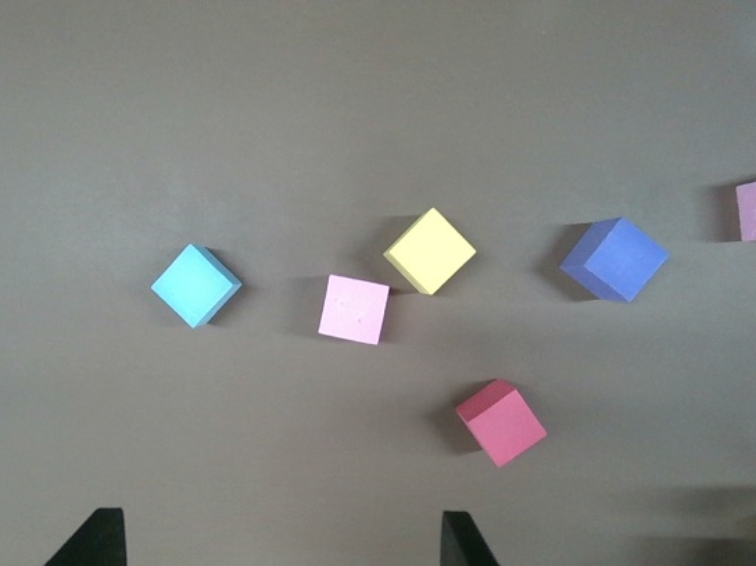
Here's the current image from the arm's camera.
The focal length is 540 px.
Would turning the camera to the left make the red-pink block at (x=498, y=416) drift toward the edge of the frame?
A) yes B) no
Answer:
A)
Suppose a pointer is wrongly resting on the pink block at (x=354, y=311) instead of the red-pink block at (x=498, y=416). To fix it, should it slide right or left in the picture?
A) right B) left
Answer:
A)
